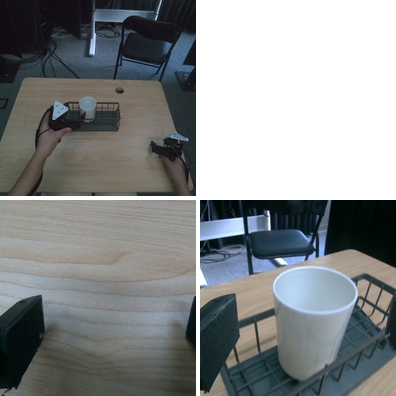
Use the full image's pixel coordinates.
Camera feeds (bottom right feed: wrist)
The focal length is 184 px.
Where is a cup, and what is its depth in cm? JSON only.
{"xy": [312, 320], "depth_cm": 13.5}
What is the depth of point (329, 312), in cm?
13.2
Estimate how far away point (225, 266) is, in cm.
180.9
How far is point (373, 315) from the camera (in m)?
0.36
